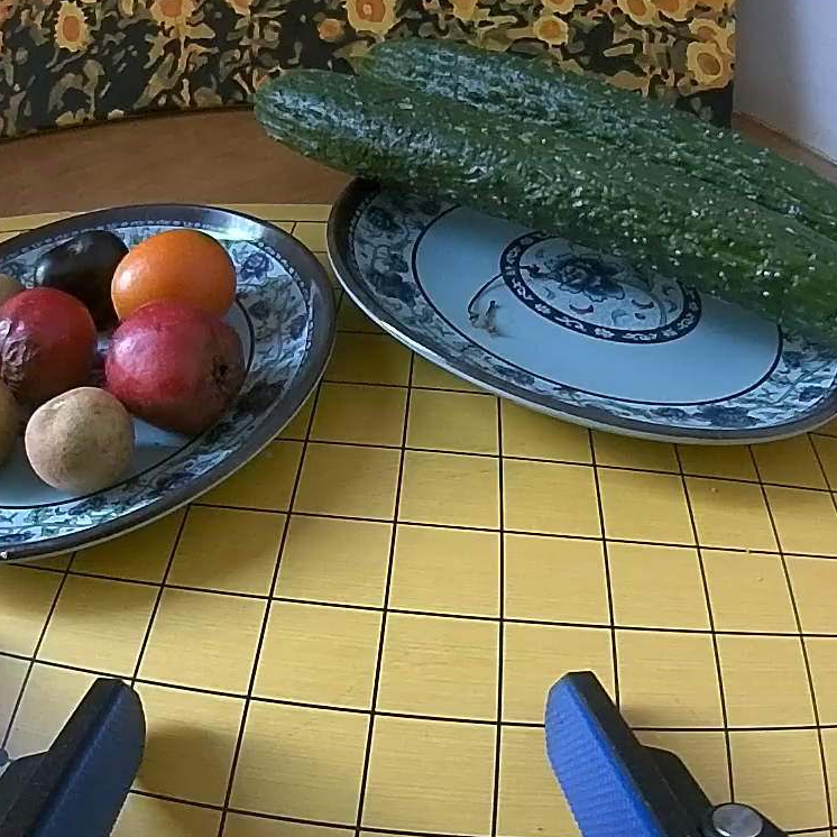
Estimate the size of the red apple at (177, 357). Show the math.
True span ≈ 2.7 cm
Edges: (147, 419), (203, 308)
Span in pixels = sqrt((203 - 147)^2 + (419 - 308)^2) = 124 px
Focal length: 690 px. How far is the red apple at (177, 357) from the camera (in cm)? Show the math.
Distance from the camera = focal length * true span / span in pixels = 690 * 2.7 / 124 = 15.0 cm
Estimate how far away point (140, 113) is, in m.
0.333
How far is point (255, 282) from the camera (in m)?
0.196
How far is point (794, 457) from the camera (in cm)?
15.9
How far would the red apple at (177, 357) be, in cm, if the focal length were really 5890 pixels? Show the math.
Distance from the camera = focal length * true span / span in pixels = 5890 * 2.7 / 124 = 128.3 cm
